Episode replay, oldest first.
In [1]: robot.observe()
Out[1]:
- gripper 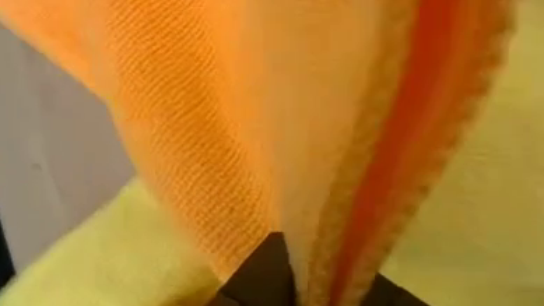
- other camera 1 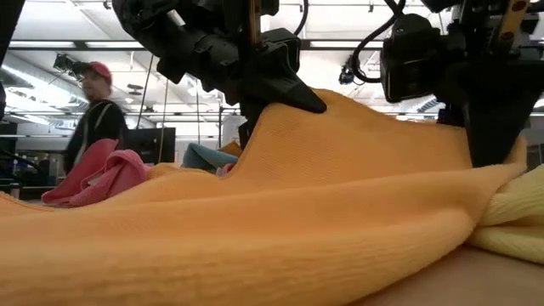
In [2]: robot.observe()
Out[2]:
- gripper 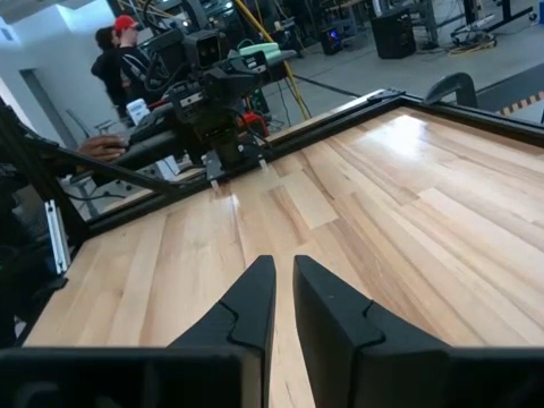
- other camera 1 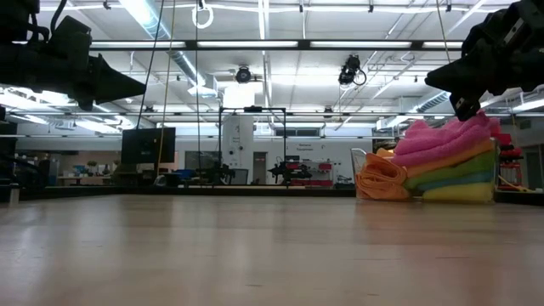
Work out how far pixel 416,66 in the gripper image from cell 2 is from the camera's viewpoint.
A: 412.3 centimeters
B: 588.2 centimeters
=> A
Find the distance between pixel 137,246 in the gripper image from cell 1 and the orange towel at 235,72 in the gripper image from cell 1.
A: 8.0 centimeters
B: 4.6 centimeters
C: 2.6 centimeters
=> A
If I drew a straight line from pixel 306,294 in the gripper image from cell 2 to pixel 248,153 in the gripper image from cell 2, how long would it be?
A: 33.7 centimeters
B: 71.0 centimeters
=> B
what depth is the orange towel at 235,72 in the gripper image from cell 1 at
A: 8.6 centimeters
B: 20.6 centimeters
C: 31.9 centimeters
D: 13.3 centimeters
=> D
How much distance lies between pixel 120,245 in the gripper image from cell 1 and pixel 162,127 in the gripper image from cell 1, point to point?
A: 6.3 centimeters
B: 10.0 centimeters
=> A
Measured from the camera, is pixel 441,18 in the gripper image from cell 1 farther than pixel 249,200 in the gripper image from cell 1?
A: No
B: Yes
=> A
